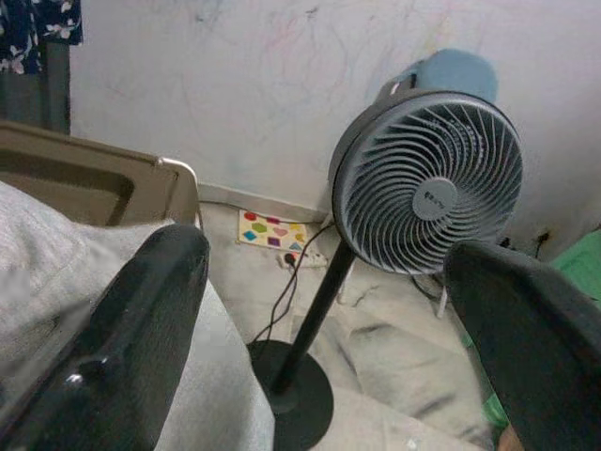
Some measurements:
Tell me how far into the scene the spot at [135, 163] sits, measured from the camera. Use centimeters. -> 27.6 centimeters
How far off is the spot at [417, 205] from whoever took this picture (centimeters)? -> 49.9 centimeters
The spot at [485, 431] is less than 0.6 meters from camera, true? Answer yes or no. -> no
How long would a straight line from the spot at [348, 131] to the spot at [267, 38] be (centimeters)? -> 80.9 centimeters
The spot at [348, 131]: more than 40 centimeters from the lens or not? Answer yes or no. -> yes
